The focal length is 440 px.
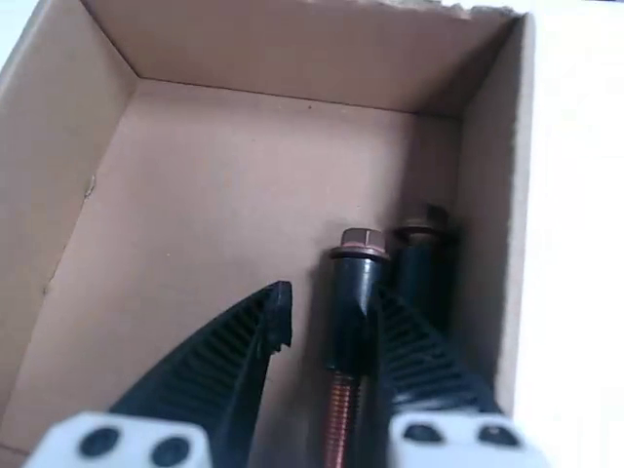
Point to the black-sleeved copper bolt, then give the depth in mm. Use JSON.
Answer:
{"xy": [353, 283], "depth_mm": 137}

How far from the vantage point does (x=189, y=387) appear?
0.091 meters

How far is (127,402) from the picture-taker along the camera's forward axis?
0.086 m

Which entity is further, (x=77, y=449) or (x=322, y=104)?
(x=322, y=104)

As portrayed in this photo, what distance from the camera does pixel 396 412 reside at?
0.270 ft

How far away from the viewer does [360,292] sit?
5.35 inches

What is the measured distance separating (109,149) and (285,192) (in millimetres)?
78

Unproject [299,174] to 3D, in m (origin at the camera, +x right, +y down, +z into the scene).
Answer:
(-0.008, -0.024, 0.173)

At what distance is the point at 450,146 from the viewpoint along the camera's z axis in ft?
0.569

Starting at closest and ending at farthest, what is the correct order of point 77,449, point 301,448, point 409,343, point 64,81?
point 77,449
point 409,343
point 301,448
point 64,81

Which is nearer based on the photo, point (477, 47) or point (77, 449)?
point (77, 449)

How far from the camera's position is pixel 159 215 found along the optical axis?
17.1 centimetres

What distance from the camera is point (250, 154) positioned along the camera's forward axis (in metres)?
0.177

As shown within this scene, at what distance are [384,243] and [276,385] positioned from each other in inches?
2.33

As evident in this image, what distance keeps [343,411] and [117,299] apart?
9.1 cm

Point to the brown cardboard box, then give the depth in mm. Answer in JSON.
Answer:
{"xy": [293, 50], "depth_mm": 163}

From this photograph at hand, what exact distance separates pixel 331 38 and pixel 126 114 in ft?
0.316

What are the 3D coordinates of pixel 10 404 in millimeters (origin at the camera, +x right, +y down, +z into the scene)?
(-107, 58, 150)

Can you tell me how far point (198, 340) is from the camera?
10.5 centimetres
